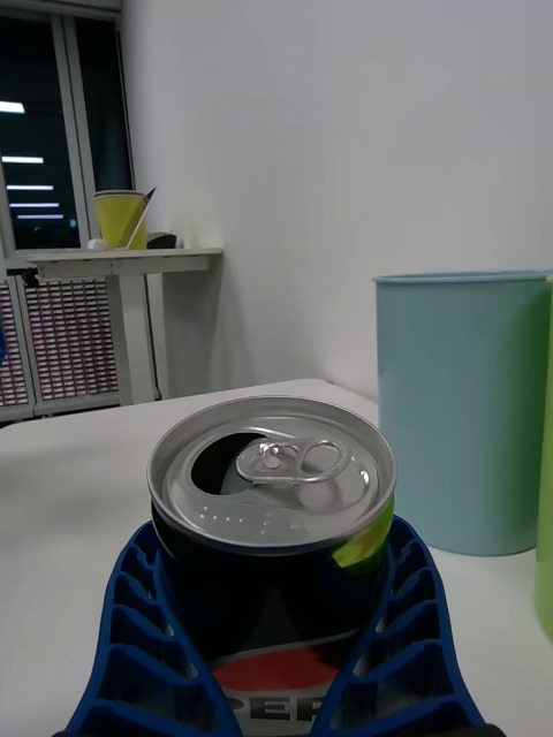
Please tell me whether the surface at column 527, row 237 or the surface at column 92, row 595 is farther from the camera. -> surface at column 527, row 237
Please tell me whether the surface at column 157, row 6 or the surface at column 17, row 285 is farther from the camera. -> surface at column 17, row 285
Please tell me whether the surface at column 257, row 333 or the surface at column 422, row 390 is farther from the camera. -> surface at column 257, row 333
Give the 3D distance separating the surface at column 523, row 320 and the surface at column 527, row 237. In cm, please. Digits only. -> 24
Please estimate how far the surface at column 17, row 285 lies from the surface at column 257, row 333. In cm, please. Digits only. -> 244
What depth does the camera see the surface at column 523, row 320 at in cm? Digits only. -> 31
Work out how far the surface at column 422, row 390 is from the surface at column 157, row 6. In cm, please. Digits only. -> 241
